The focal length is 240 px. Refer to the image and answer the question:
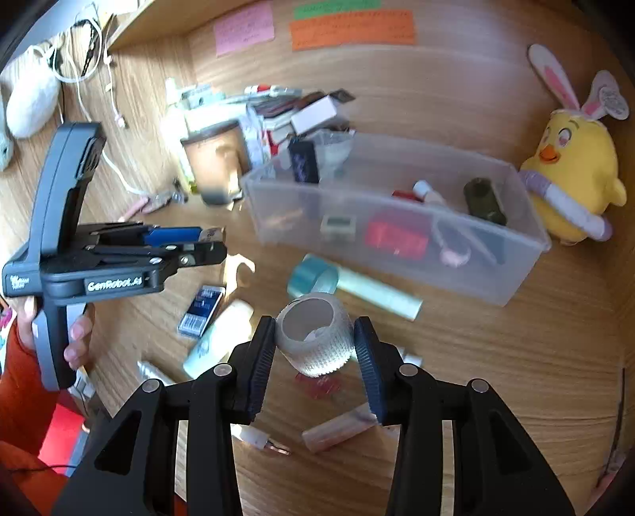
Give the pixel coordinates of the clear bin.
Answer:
(397, 222)

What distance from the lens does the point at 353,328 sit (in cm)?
11.4

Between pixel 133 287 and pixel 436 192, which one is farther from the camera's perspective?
pixel 436 192

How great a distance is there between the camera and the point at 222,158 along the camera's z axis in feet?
0.950

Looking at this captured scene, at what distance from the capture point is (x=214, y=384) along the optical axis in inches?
2.60

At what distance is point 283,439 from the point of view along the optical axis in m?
0.123

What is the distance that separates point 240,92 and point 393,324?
1.680 feet

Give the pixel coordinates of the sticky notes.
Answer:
(349,29)

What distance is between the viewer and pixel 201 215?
0.335 metres

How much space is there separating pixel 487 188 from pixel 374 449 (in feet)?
0.864

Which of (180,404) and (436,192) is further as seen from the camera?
(436,192)

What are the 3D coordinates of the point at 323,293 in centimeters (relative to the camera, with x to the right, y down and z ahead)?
(0.6, 1.5, 12.3)

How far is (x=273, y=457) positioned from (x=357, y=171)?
1.084 ft

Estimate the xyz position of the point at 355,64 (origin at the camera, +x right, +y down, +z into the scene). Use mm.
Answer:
(69, -321, 294)

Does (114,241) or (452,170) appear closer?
(114,241)

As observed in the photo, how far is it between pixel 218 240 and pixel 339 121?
0.936ft

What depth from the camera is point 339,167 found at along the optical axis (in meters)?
0.329

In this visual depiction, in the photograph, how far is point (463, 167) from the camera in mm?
235

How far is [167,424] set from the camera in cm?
5.5
